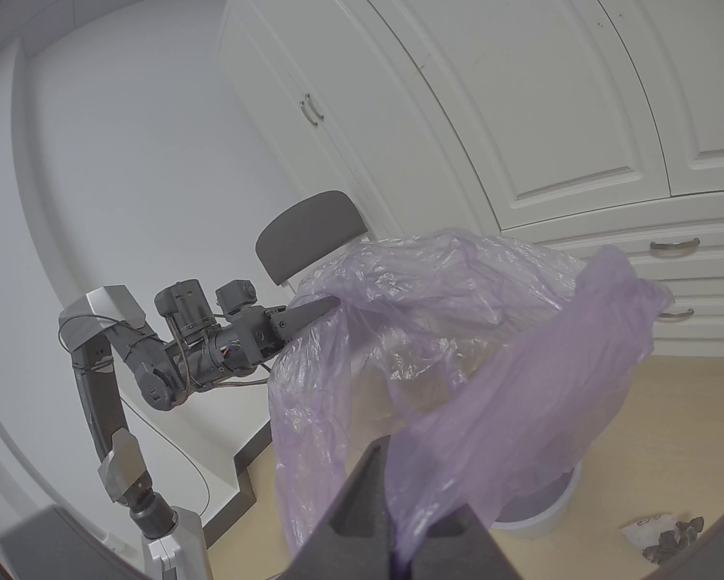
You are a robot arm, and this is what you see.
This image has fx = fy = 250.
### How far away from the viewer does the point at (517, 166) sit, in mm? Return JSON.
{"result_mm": 459}

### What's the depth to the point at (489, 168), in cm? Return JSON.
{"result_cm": 50.8}

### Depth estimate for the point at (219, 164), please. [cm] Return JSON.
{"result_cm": 105.5}

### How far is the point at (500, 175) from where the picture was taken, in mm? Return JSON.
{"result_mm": 499}

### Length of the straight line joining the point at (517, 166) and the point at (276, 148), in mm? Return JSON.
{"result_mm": 1000}

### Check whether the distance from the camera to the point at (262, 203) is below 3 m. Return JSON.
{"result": true}

